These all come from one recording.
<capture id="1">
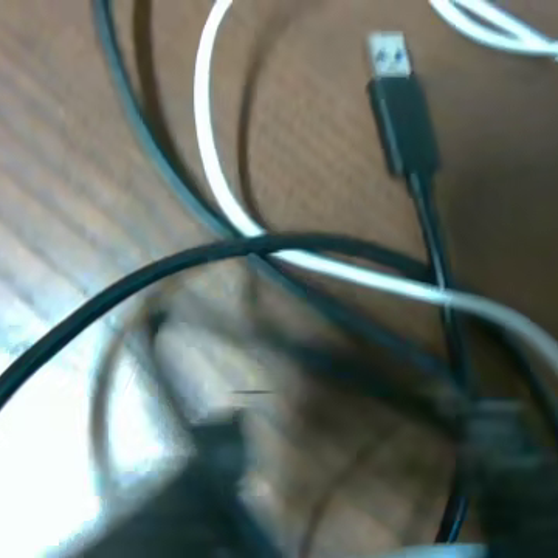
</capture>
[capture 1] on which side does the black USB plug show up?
right
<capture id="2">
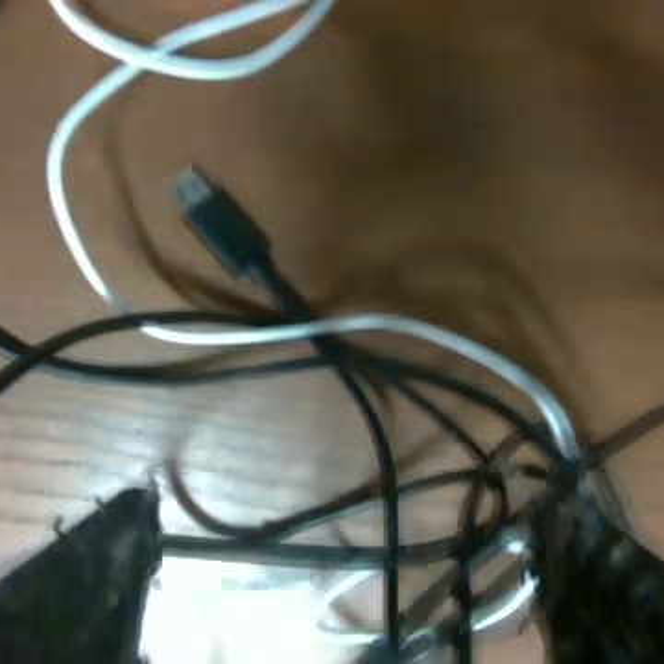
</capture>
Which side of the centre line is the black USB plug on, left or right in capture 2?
left
